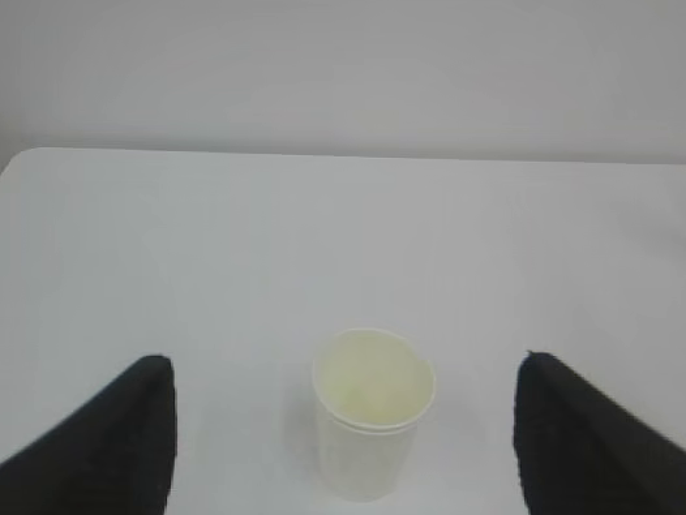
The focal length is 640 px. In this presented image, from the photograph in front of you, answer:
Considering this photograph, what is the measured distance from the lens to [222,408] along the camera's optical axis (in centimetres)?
45.1

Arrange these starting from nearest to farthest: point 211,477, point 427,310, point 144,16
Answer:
point 211,477, point 427,310, point 144,16

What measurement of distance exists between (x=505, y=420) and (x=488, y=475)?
0.159 feet

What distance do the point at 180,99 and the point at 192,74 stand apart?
0.034 meters

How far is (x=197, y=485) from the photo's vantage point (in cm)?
40.6

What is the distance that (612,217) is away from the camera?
0.677 m

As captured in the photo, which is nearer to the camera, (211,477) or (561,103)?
(211,477)

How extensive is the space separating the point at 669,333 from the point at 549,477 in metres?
0.506

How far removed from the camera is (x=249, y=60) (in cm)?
67.5

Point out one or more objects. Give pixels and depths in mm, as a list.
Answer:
- paper cup (373,412): 428 mm

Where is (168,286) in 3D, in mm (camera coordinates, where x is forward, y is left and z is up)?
(546, 148, -24)

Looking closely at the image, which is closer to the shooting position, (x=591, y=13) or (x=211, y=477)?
(x=211, y=477)

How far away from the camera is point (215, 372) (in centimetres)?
47.7

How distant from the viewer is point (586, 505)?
89mm

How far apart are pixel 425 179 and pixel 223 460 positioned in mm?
402

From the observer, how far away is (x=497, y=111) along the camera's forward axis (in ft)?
2.414

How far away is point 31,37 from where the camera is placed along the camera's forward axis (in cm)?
64.4

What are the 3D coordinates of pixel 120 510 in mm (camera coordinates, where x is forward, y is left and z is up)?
(87, 30, -34)
